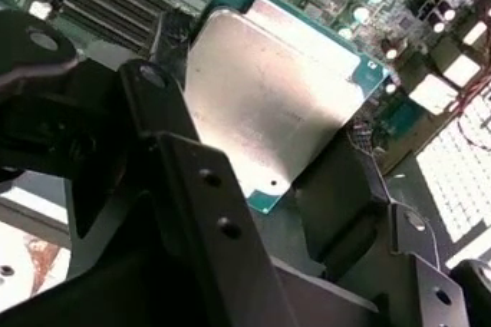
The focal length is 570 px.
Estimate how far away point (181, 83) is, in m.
0.13
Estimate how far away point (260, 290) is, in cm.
7.7
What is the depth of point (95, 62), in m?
0.12
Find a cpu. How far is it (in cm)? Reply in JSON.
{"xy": [283, 92], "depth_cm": 14.8}
